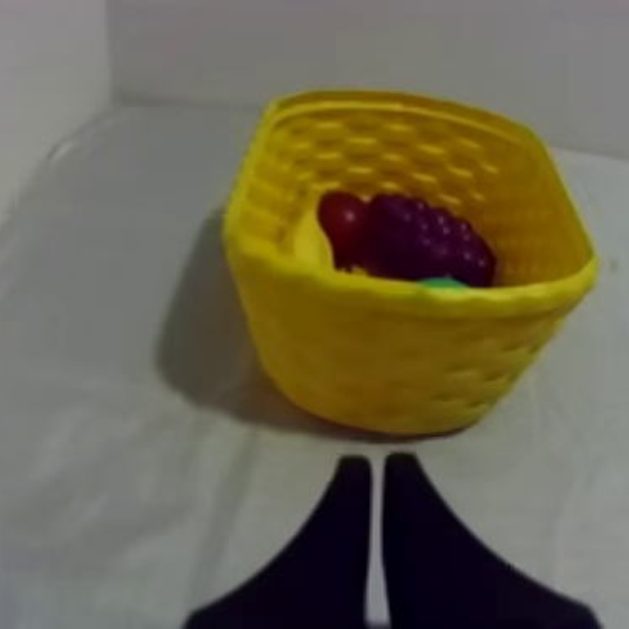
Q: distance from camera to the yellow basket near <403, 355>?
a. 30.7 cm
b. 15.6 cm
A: a
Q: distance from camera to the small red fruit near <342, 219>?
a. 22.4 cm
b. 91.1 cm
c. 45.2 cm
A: c
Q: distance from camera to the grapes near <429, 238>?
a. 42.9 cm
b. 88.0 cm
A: a
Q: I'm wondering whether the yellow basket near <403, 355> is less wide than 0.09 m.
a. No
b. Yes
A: a
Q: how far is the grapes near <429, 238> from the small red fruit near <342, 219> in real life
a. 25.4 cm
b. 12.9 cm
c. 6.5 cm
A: c
